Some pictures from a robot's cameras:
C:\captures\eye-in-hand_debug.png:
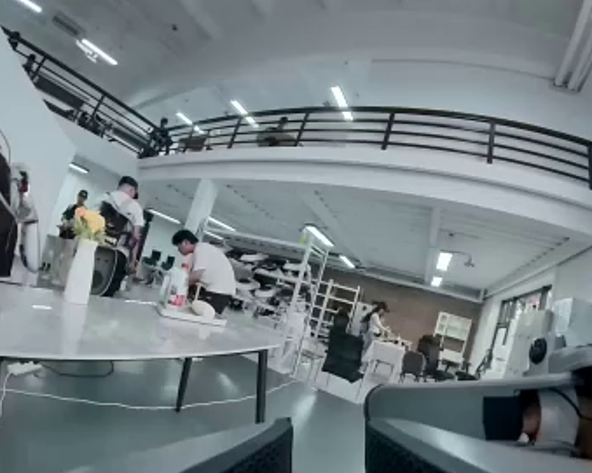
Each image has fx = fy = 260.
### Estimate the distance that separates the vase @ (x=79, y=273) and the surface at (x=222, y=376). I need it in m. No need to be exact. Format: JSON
{"result_m": 2.1}

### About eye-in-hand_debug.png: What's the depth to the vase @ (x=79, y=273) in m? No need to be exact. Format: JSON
{"result_m": 0.9}

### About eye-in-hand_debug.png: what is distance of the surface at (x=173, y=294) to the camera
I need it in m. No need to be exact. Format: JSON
{"result_m": 1.1}

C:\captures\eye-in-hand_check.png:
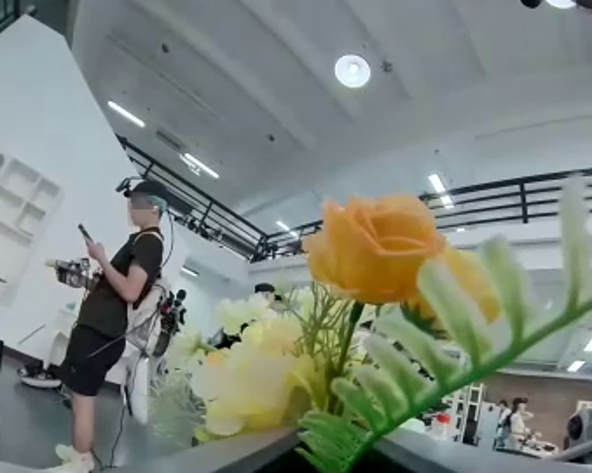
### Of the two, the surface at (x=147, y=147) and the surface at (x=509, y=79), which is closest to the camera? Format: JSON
{"result": "surface at (x=509, y=79)"}

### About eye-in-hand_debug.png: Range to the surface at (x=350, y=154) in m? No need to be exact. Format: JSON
{"result_m": 3.3}

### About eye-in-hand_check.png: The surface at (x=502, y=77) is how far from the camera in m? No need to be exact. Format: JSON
{"result_m": 3.6}

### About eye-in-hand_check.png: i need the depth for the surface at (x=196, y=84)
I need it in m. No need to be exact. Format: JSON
{"result_m": 6.2}

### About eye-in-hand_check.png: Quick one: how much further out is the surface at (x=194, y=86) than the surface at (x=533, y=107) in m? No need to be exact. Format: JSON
{"result_m": 3.1}

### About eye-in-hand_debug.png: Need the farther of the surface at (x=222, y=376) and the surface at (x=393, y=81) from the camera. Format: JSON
{"result": "surface at (x=393, y=81)"}

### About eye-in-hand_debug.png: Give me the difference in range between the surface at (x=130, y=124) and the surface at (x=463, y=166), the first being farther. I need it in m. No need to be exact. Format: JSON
{"result_m": 3.1}

